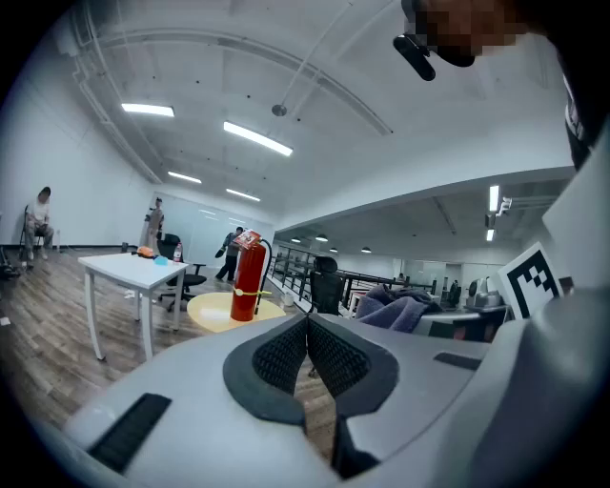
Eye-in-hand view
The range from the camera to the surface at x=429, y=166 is 1.4 m.
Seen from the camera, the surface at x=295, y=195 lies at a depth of 5.1 m.
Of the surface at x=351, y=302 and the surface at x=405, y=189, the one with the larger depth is the surface at x=351, y=302.
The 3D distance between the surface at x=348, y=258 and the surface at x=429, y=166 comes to 4.9 m.
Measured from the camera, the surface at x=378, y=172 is 2.1 m away.
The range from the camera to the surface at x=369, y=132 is 2.3 m.
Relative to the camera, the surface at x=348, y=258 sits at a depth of 6.0 m.
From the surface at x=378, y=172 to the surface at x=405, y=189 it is 0.7 m.
